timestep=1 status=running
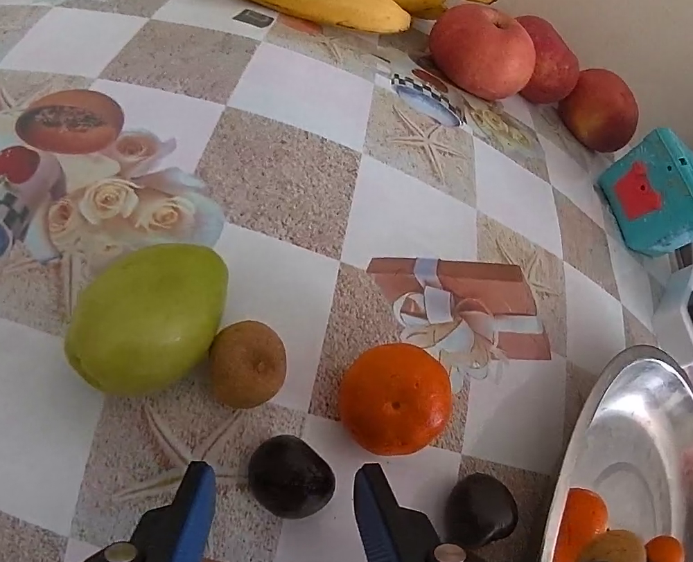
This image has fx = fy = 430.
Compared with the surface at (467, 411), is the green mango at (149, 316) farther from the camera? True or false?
false
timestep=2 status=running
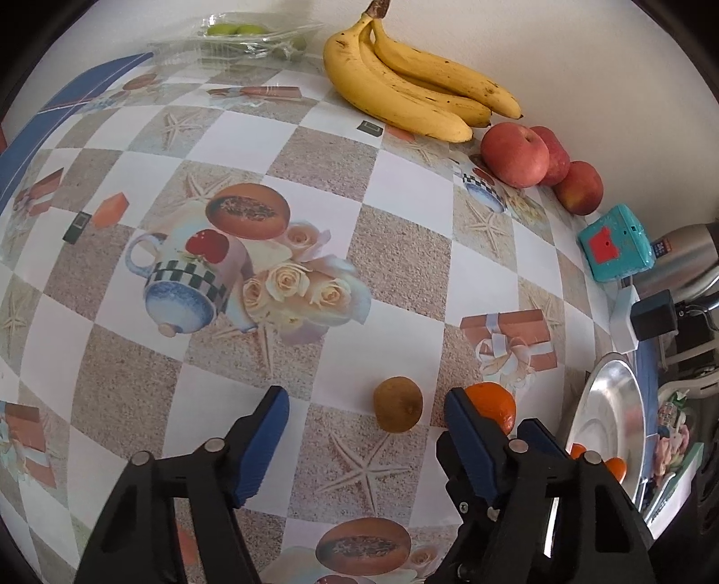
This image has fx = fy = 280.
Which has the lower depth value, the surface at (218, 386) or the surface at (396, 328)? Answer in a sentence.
From the camera's viewpoint, the closer of the surface at (218, 386) and the surface at (396, 328) is the surface at (218, 386).
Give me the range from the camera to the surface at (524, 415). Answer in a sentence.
From the viewpoint of this photo, the surface at (524, 415) is 16.2 cm away.
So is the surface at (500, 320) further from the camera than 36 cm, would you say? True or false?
false
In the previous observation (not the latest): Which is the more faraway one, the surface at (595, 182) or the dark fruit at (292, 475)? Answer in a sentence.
Of the surface at (595, 182) and the dark fruit at (292, 475), the more remote from the camera is the surface at (595, 182).
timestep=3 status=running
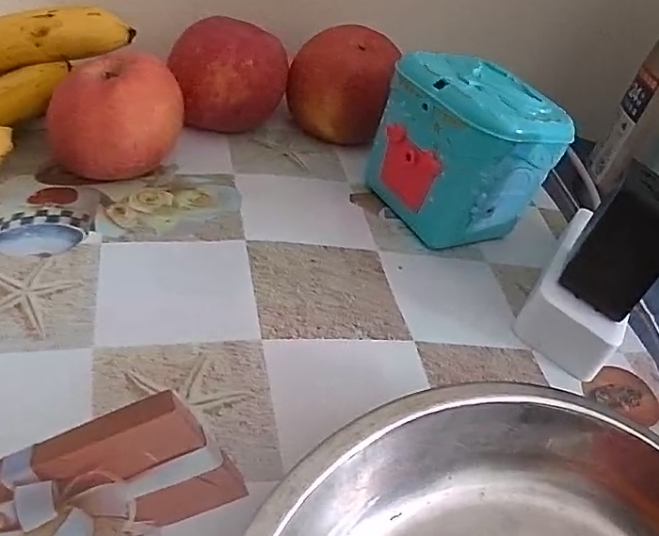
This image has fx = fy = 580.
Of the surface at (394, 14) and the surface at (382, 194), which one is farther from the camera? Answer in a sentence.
For the surface at (382, 194) versus the surface at (394, 14), the deeper object is the surface at (394, 14).
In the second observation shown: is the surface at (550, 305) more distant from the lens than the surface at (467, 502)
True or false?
true
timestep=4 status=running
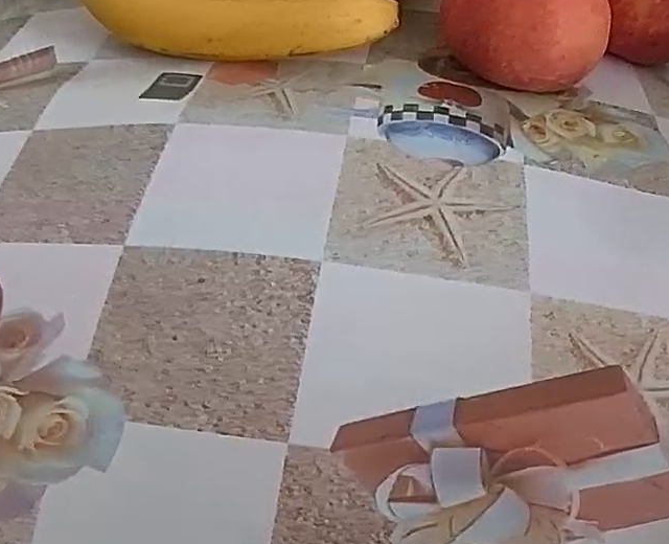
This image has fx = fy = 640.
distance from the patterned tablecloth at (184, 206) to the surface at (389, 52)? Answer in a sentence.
The Euclidean distance from the patterned tablecloth at (184, 206) to the surface at (389, 52) measures 13.1 cm.
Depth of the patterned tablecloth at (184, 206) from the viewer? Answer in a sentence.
The patterned tablecloth at (184, 206) appears at a camera distance of 22.0 cm.
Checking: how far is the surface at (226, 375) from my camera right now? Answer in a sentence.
The distance from the camera to the surface at (226, 375) is 18.1 cm.
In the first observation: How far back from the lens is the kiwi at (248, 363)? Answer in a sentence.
The distance from the camera to the kiwi at (248, 363) comes out to 11.7 cm.
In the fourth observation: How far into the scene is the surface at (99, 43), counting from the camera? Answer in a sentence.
From where the picture was taken, the surface at (99, 43) is about 30.2 cm away.
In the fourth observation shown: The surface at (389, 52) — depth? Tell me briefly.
The depth at the surface at (389, 52) is 29.0 cm.
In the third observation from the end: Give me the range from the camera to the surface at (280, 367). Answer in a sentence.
Measured from the camera, the surface at (280, 367) is 12.7 cm away.
